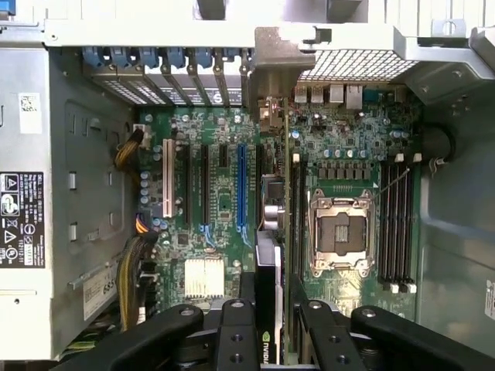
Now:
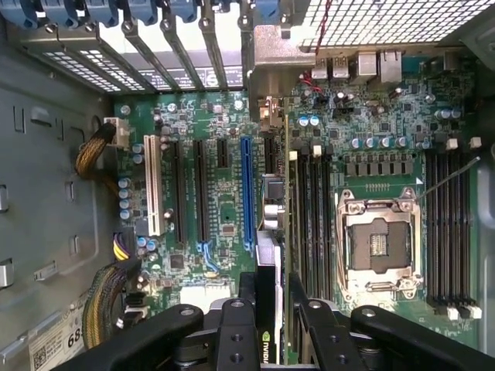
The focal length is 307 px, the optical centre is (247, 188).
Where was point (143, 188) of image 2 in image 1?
[159, 180]
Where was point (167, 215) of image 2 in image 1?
[178, 202]
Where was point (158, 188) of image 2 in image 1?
[171, 181]
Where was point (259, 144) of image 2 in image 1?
[252, 150]
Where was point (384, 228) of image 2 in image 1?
[346, 220]
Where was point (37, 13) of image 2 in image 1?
[104, 57]
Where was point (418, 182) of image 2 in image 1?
[374, 185]
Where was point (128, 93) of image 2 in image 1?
[151, 105]
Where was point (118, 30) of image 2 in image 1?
[158, 70]
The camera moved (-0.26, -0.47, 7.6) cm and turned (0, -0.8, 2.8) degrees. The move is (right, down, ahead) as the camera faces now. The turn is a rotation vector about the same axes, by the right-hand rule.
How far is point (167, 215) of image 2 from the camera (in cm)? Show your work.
Same point in image 1: (178, 202)
Lens distortion: small
Corrected for the turn = (178, 202) rotated by (0, 0.8, -2.8) degrees = (183, 205)
Disparity in x = 183 − 167 = 16 px
Pixels from centre = 183 − 247 = -64 px
Depth = (focal length × move right − pixels from centre × move ahead) / disparity = (307 × (-0.26) − (-64) × 7.6) / 16 = (-79.82 − (-486.4)) / 16 = 406.58 / 16 = 25.4 cm
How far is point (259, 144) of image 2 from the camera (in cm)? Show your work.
Same point in image 1: (252, 150)
Lens distortion: small
Corrected for the turn = (252, 150) rotated by (0, 0.8, -2.8) degrees = (254, 150)
Disparity in y = 150 − 144 = 6 px, too small to triangulate
Depth by eye ≈ 26.7 cm
